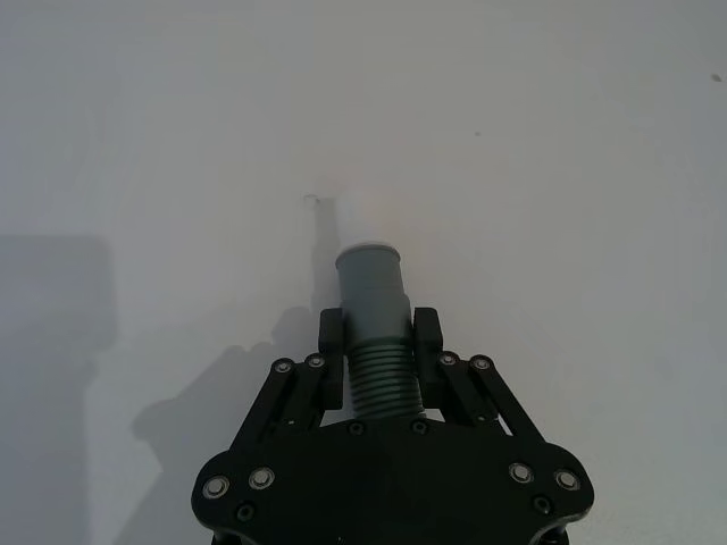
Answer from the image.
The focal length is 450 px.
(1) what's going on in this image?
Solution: A two-jaw robot gripper is holding a ribbed cylindrical piece, like a hose end, against a plain pale surface with shadows on the left.
(2) Measure how far the white counter @ 170,136 and point 429,346 are from each other. (in inches)
Solution: about 5.8in
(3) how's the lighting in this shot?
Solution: Dim, with soft shadows
(4) The white counter @ 170,136 vs point 397,309, which is nearer the lens?
Solution: point 397,309
(5) Point 712,167 from point 78,80, distance, in inches?
Solution: about 13.2in
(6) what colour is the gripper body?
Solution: The gripper body is black.
